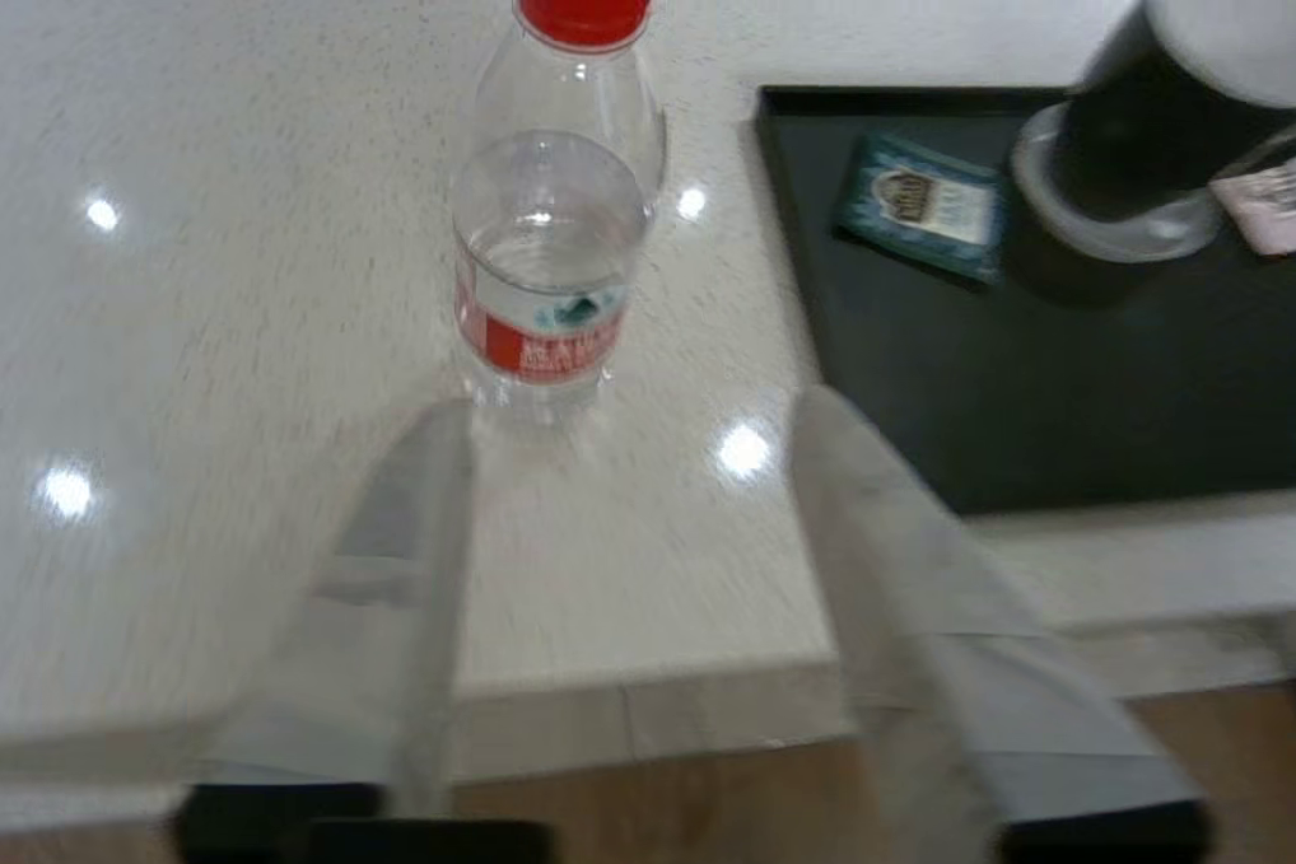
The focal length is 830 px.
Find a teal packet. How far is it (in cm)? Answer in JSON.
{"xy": [918, 205], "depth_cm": 45.7}
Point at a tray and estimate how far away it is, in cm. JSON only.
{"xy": [1094, 383], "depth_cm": 43.0}
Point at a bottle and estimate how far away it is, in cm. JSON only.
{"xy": [556, 180], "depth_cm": 25.6}
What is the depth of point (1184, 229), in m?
0.452
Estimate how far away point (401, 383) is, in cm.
39.3
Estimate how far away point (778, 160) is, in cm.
45.8
